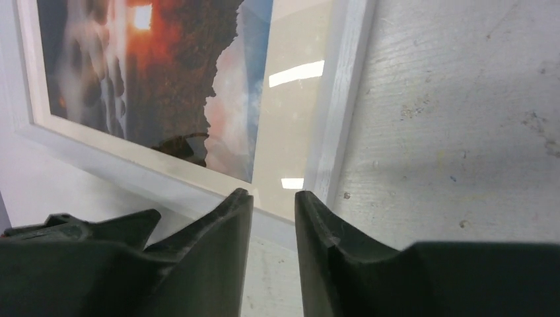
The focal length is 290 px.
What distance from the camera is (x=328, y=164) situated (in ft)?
0.719

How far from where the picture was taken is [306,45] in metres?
0.207

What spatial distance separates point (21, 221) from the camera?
51.5 centimetres

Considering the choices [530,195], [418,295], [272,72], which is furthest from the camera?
[272,72]

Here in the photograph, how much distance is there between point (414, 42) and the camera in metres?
0.175

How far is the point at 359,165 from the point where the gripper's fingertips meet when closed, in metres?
0.087

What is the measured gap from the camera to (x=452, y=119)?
0.576 feet

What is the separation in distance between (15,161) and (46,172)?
96 mm

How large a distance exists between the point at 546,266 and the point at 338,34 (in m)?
0.190

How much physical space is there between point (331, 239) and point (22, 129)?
21.28 inches

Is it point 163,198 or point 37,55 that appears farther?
point 37,55

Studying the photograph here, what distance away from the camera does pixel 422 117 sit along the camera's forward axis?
0.599 ft

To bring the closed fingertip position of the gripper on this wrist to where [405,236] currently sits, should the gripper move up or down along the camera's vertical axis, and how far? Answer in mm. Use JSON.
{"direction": "down", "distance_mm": 38}

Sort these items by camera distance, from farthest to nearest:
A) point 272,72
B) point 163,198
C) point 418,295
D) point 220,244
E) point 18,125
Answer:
point 18,125, point 163,198, point 272,72, point 220,244, point 418,295

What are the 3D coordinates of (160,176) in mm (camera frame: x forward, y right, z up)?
(309, -127, -19)

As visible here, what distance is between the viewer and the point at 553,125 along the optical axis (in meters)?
0.154

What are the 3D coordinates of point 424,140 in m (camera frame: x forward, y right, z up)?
(0.185, 0.095, 0.012)

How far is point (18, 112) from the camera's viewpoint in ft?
1.401

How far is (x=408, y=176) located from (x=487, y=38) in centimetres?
9.2

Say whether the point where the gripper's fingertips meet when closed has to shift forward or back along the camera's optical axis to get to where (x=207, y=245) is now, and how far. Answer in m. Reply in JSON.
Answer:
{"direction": "back", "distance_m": 0.062}

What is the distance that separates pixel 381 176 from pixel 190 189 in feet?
0.612

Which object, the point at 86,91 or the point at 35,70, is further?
the point at 35,70

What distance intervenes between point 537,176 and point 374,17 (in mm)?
134

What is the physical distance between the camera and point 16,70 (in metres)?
0.402

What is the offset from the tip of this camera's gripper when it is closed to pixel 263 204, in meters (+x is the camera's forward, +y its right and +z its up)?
(0.107, -0.010, -0.023)

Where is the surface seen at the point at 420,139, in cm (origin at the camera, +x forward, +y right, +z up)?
(18.6, 9.3, 1.2)

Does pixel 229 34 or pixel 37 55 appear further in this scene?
pixel 37 55
